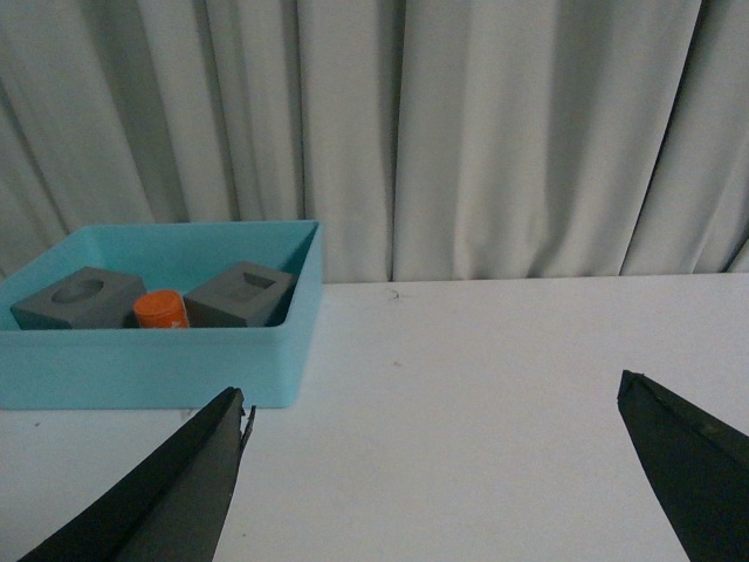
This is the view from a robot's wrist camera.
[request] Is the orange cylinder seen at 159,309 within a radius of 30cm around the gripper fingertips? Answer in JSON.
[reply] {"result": false}
